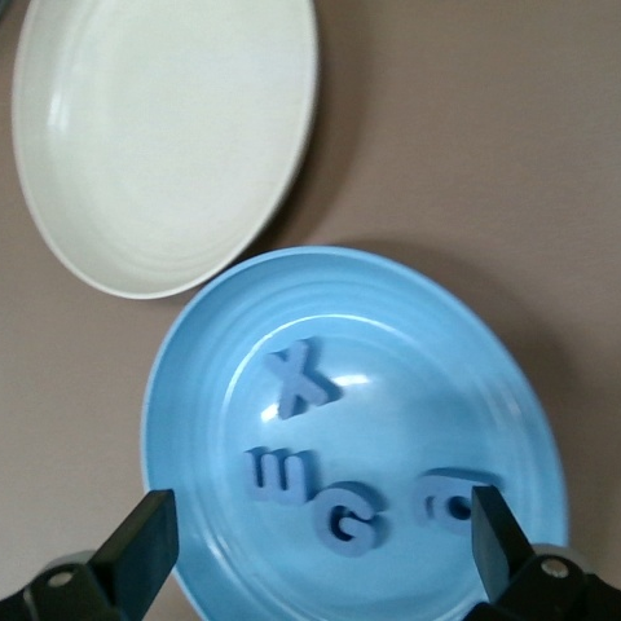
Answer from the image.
### Find the depth of the blue plate @ (331, 400).
226 millimeters.

### In the end effector frame, what up/down move lines me up with the blue plate @ (331, 400)?
Up: 13 millimeters.

